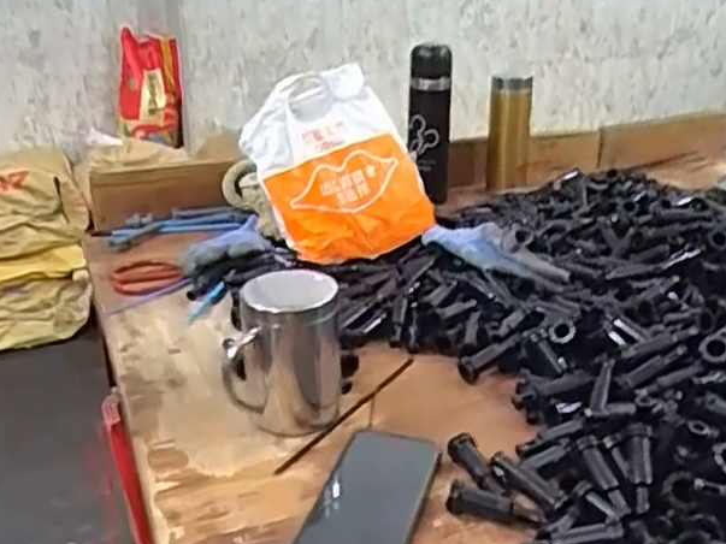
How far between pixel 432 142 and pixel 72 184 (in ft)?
4.671

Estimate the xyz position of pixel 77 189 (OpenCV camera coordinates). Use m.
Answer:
(-0.812, -0.235, 2.262)

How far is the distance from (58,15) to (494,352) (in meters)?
2.239

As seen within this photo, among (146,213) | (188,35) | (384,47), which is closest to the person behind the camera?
(146,213)

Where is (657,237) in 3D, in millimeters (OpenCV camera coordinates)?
(333, -39, 898)

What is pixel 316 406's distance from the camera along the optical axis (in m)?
0.692

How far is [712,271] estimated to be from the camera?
0.836 metres

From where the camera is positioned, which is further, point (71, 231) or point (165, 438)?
point (71, 231)

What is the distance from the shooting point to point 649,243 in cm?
90.2

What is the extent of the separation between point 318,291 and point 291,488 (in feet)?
0.504

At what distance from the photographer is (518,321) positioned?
2.565ft

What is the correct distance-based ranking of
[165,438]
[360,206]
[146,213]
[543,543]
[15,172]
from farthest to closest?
1. [15,172]
2. [146,213]
3. [360,206]
4. [165,438]
5. [543,543]

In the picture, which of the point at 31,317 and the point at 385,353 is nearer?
the point at 385,353

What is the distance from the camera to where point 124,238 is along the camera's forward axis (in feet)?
3.423

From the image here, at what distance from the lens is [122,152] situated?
2313 millimetres

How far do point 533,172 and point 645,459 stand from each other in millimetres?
771

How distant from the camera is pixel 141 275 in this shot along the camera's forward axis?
95.9cm

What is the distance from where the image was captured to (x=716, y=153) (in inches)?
54.07

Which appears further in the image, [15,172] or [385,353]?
[15,172]

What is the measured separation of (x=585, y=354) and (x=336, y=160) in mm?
379

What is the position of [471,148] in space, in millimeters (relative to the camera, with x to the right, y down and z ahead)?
(175, -199, 1286)

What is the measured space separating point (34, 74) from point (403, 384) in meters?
2.247

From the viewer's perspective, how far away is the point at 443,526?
55.8 cm
